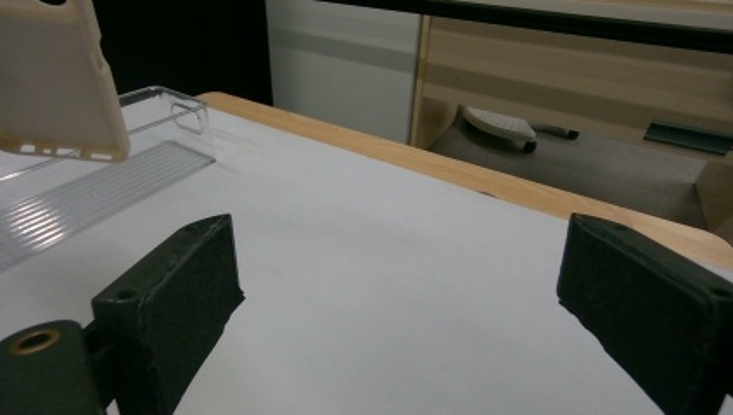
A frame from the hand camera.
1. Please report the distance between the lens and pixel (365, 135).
around 22.8 inches
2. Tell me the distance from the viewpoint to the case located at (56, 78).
around 8.3 inches
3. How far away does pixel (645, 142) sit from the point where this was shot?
around 47.4 inches
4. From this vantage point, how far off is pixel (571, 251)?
around 3.3 inches
